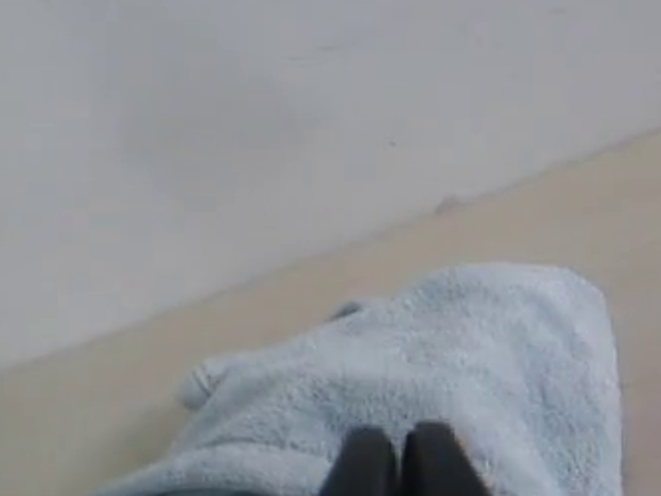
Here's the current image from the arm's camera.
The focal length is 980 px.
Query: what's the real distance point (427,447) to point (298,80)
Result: 0.60 m
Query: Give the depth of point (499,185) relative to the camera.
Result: 0.70 m
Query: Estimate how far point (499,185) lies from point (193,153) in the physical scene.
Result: 0.23 m
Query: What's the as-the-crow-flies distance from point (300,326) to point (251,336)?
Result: 0.05 m
